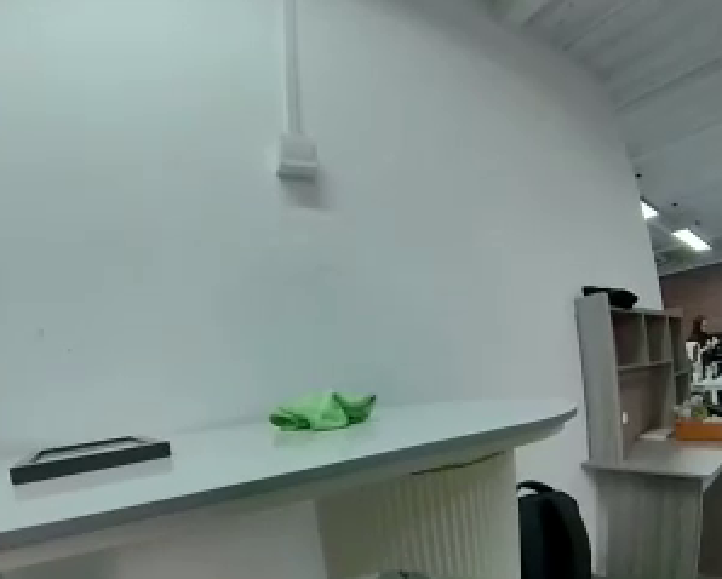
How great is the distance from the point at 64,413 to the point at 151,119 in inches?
24.24

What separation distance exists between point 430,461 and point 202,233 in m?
0.654

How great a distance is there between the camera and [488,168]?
3.809 ft

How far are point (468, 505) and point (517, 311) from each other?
32.18 inches

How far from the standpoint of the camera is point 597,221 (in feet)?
4.716

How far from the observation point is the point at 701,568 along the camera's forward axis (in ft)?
2.924

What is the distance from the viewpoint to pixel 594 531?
0.983 meters

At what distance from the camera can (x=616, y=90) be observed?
2085 millimetres

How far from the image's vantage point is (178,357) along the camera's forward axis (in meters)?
0.641

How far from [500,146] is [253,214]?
2.895ft

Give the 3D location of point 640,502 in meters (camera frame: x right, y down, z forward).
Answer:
(0.946, 0.659, 0.869)

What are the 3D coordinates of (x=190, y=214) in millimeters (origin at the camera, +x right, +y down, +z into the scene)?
(-340, -161, 733)

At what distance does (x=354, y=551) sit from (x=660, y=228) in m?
5.334

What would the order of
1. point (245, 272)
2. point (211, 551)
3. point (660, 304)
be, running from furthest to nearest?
1. point (660, 304)
2. point (245, 272)
3. point (211, 551)

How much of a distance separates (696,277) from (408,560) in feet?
21.491

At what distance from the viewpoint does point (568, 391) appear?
1.076 meters

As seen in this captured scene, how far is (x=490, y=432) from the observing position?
0.272m

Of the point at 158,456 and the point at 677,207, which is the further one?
the point at 677,207

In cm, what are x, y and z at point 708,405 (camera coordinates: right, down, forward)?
(160.8, 42.8, 120.7)

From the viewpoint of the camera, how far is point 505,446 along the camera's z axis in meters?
0.282

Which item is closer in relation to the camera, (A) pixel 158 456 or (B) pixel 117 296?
(A) pixel 158 456

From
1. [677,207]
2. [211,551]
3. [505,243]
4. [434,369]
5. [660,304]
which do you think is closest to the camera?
[211,551]

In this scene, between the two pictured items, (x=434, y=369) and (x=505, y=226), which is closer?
(x=434, y=369)
